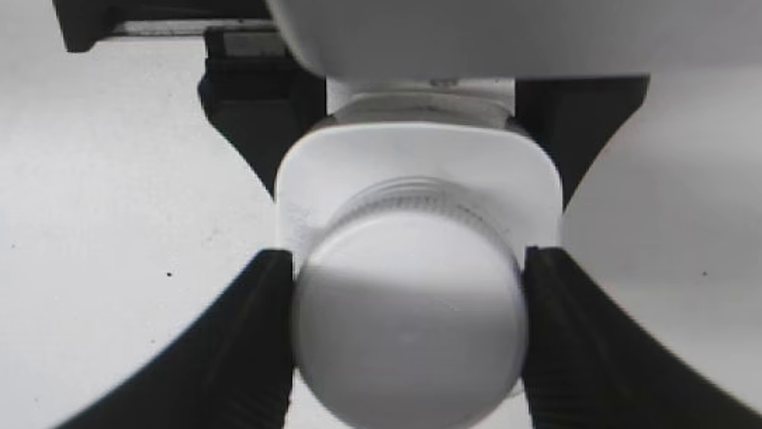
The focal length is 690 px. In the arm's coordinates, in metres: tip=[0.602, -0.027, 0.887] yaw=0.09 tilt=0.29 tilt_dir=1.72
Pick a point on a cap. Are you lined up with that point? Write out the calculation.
Cap: at (409, 341)
Where the gripper would land: (411, 303)
Error right in the image ≈ 0.000 m
Error up in the image ≈ 0.001 m
Image right, in the arm's axes = (cos(yaw), sin(yaw)) = (cos(0.09), sin(0.09)) = (0.996, 0.090)
Image up, in the arm's axes = (-sin(yaw), cos(yaw)) = (-0.090, 0.996)
Move = error right × image right + error up × image up = 0.000 × (0.996, 0.090) + 0.001 × (-0.090, 0.996) = (0.000, 0.001) m
Target = tip + move = (0.602, -0.027) + (0.000, 0.001) = (0.602, -0.026) m
Distance to move = √(0.000² + 0.001²) = 0.001 m
Lined up (within 0.02 m)? 0.001 < 0.02, so yes
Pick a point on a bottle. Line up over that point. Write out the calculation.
Bottle: at (415, 163)
Where the gripper would land: (411, 303)
Error right in the image ≈ 0.001 m
Error up in the image ≈ 0.023 m
Image right, in the arm's axes = (cos(yaw), sin(yaw)) = (cos(0.09), sin(0.09)) = (0.996, 0.090)
Image up, in the arm's axes = (-sin(yaw), cos(yaw)) = (-0.090, 0.996)
Move = error right × image right + error up × image up = 0.001 × (0.996, 0.090) + 0.023 × (-0.090, 0.996) = (-0.001, 0.023) m
Target = tip + move = (0.602, -0.027) + (-0.001, 0.023) = (0.601, -0.004) m
Distance to move = √((-0.001)² + 0.023²) = 0.023 m
Lined up to begin with (within 0.02 m)? 0.023 ≥ 0.02, so no
